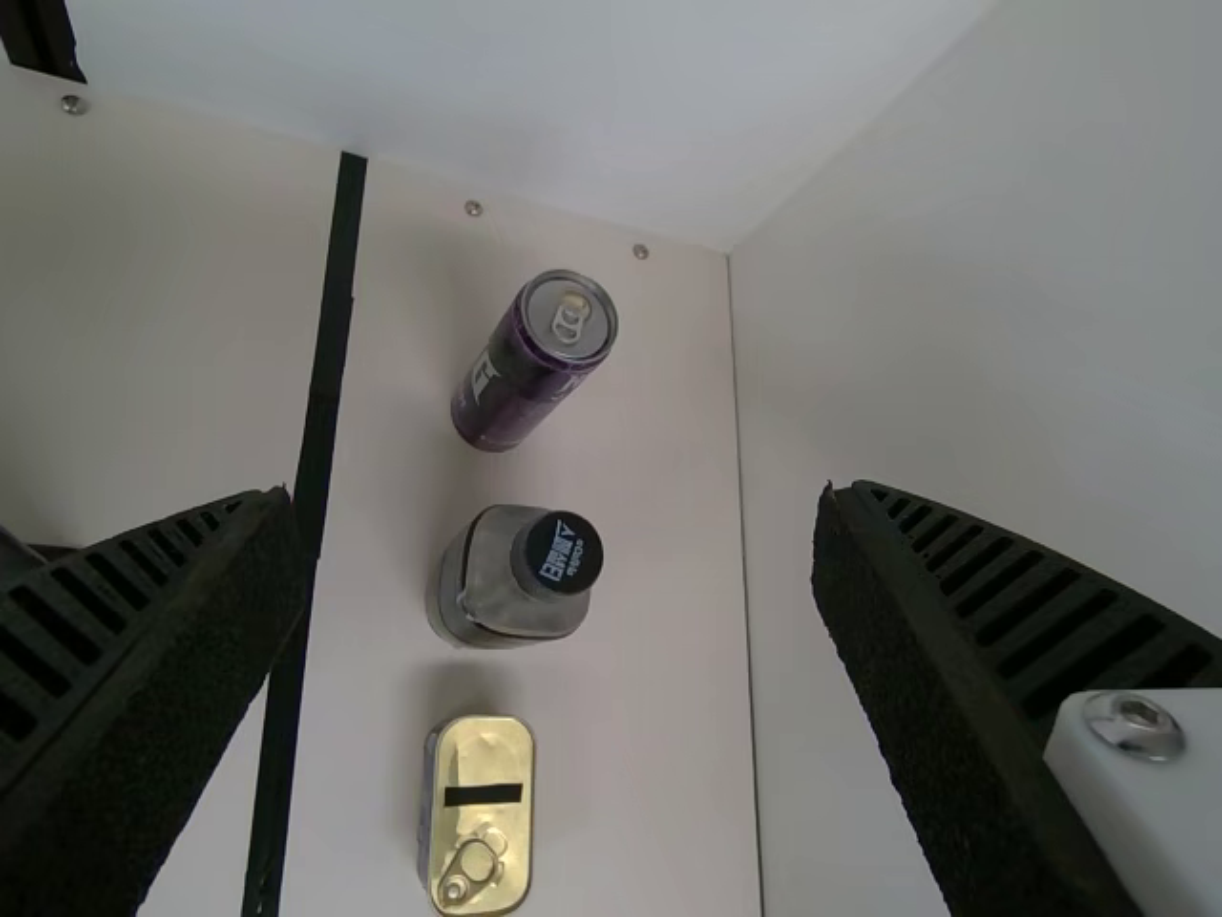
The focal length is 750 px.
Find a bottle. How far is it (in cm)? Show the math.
Pixel: (516, 577)
Endpoints: (509, 646), (522, 507)
Apparent span = sqrt((522 - 509)^2 + (646 - 507)^2) = 140 px
Real span: about 6.9 cm
Depth = focal length * real span / apparent span = 750 * 6.9 / 140 = 37.0 cm
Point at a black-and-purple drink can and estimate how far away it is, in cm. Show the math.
Pixel: (558, 329)
Endpoints: (497, 327), (566, 396)
Apparent span = sqrt((566 - 497)^2 + (396 - 327)^2) = 98 px
Real span: about 5.3 cm
Depth = focal length * real span / apparent span = 750 * 5.3 / 98 = 40.6 cm
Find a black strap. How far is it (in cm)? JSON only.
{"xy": [270, 831], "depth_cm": 39.8}
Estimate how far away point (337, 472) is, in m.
0.468
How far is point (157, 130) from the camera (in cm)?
48.3
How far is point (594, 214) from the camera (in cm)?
60.8
